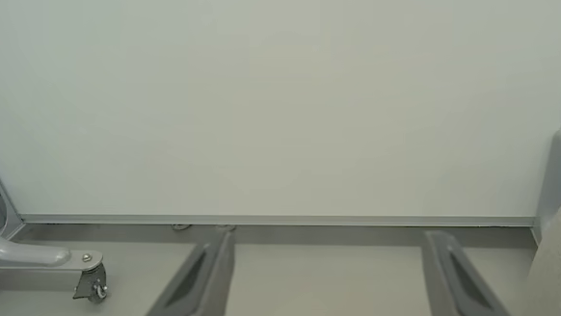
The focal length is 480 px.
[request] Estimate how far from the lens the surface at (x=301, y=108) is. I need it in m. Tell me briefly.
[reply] 0.725 meters from the camera.
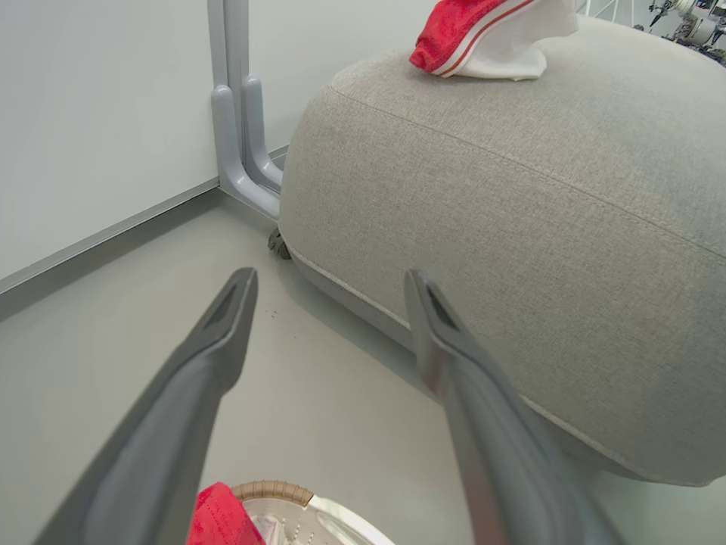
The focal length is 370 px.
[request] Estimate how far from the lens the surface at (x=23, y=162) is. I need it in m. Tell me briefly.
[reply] 0.374 meters from the camera.
